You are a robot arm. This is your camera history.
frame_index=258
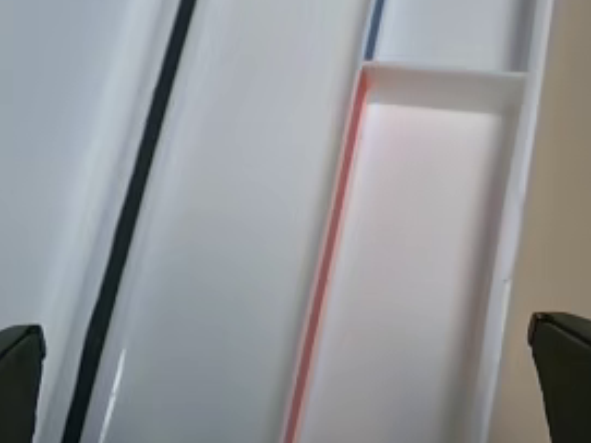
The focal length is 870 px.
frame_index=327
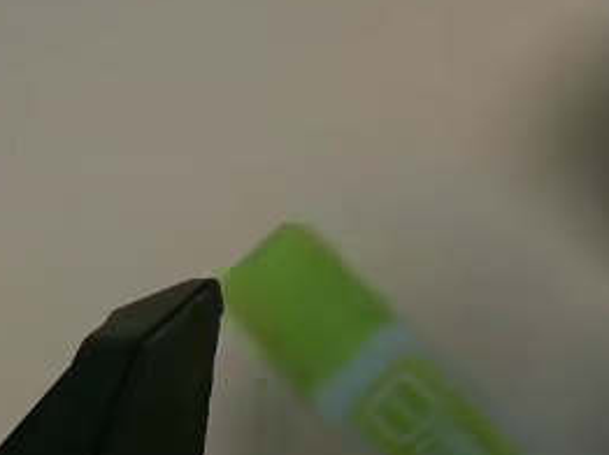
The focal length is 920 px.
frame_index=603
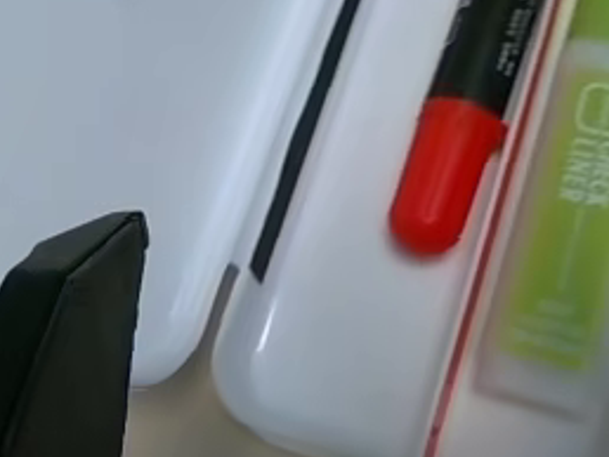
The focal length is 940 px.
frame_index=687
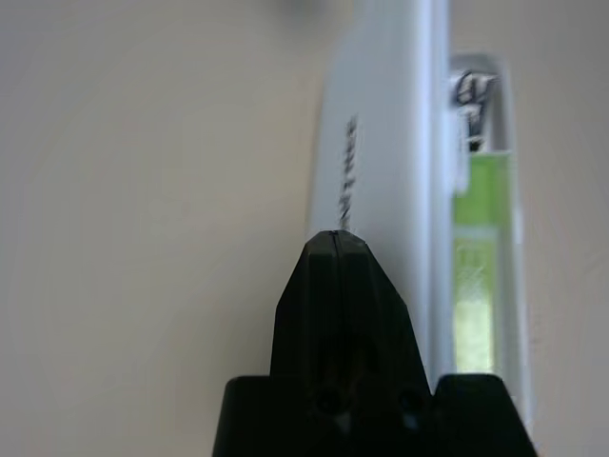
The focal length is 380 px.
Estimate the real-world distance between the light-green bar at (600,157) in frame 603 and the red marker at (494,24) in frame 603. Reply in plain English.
From the light-green bar at (600,157) in frame 603 to the red marker at (494,24) in frame 603 it is 38 millimeters.
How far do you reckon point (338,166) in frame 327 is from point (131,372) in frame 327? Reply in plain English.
The distance of point (338,166) in frame 327 from point (131,372) in frame 327 is about 120 millimeters.
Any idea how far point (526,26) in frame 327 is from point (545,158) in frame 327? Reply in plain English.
Between point (526,26) in frame 327 and point (545,158) in frame 327, the distance is 36 millimeters.
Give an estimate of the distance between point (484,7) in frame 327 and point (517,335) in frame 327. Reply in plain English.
From point (484,7) in frame 327 to point (517,335) in frame 327 it is 83 millimeters.
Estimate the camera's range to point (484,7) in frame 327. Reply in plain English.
Along the camera's viewing axis, point (484,7) in frame 327 is 220 millimeters out.
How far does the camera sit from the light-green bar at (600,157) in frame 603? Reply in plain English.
The depth of the light-green bar at (600,157) in frame 603 is 187 millimeters.
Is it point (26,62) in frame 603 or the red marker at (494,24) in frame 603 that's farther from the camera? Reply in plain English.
Of point (26,62) in frame 603 and the red marker at (494,24) in frame 603, the more distant from the viewpoint is the red marker at (494,24) in frame 603.
